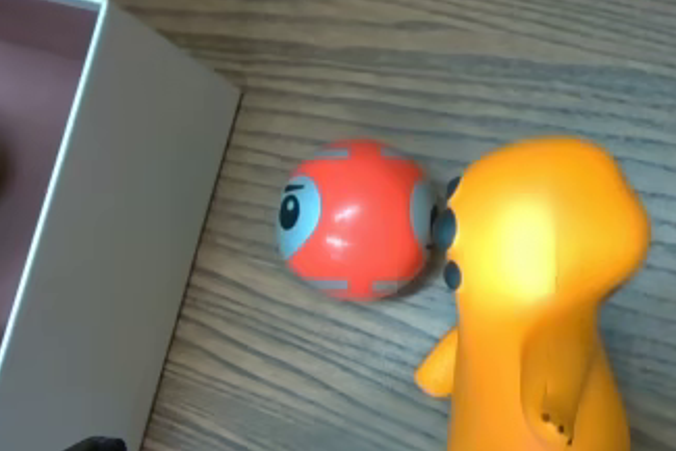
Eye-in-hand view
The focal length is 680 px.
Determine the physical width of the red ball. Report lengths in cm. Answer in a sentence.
My estimate is 5.2 cm.
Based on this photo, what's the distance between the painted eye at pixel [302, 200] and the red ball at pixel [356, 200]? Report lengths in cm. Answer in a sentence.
The distance is about 1.9 cm.
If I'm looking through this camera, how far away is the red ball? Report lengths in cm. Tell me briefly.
About 22.5 cm from the camera.
